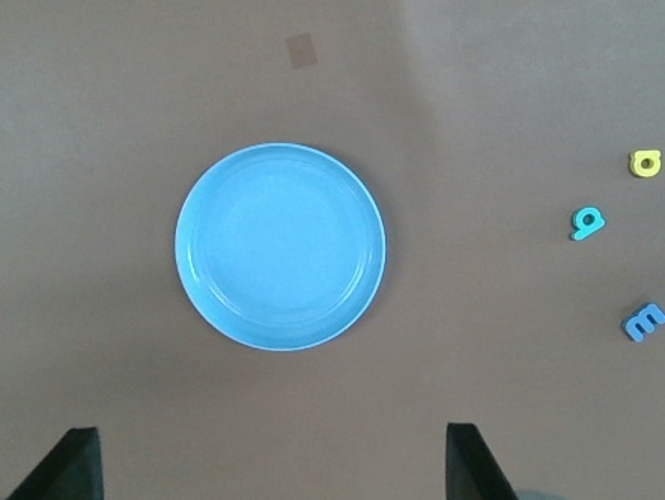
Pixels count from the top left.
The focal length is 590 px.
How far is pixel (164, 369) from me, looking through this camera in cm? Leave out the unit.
59.5
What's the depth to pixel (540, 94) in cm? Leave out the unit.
54.4
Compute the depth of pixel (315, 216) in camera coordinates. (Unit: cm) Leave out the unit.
56.0
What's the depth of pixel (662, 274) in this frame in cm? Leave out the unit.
57.2
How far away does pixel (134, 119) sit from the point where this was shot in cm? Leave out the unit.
55.1
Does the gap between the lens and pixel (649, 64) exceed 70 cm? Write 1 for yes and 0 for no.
0
